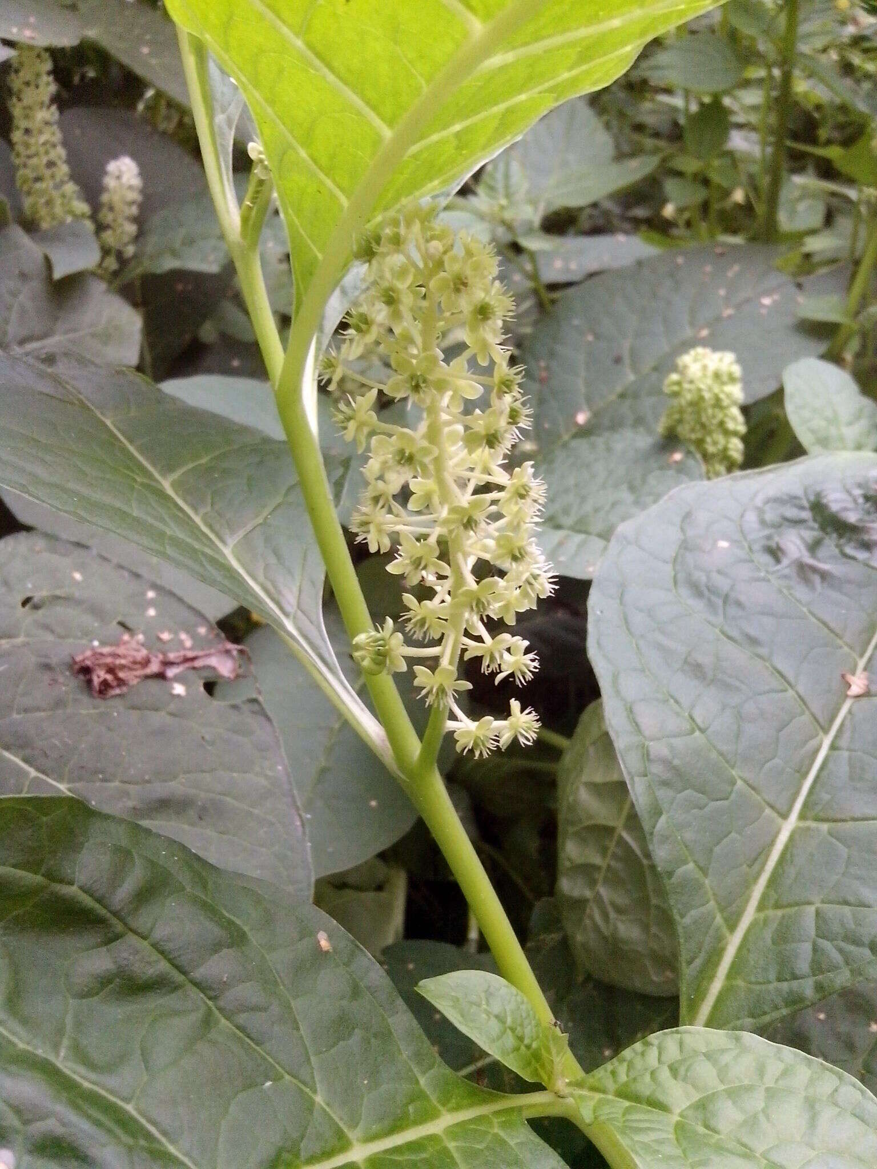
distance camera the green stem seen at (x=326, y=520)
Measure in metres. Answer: About 0.270 metres.
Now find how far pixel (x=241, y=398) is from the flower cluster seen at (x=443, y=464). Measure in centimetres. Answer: Estimated: 16.0 centimetres.
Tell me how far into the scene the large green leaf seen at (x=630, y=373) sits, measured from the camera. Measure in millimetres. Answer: That's 442 millimetres.
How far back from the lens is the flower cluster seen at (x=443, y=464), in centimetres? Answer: The camera is 25.0 centimetres from the flower cluster seen at (x=443, y=464).
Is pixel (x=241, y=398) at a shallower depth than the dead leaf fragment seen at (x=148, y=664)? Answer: no
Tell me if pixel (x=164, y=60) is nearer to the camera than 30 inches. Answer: yes
